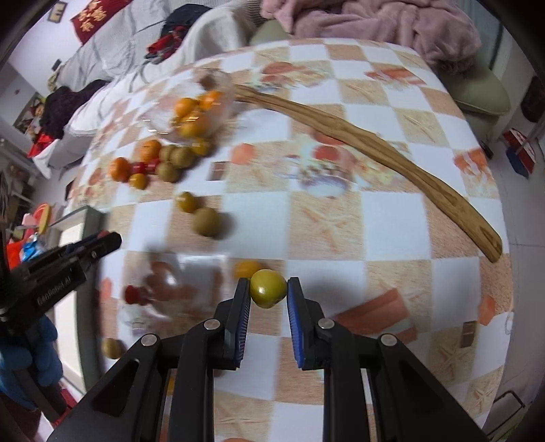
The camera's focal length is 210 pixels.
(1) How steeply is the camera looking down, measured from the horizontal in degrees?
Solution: 66°.
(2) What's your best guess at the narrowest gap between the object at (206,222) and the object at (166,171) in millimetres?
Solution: 72mm.
